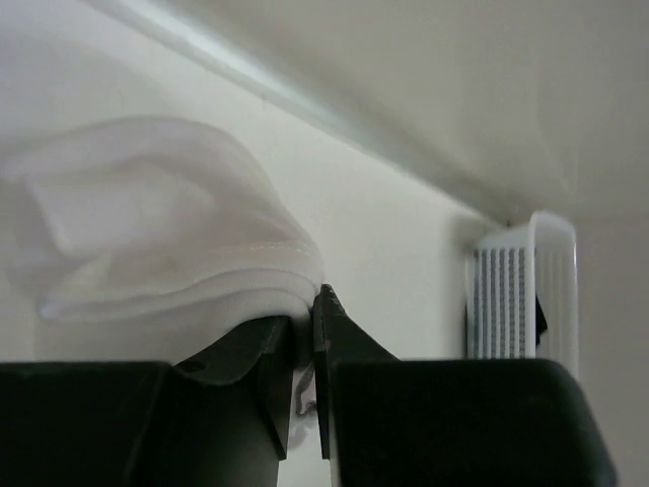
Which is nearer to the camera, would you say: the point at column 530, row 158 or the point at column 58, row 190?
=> The point at column 58, row 190.
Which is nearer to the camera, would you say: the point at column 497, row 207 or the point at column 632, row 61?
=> The point at column 632, row 61.
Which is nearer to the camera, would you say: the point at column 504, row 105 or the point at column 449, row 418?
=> The point at column 449, row 418.
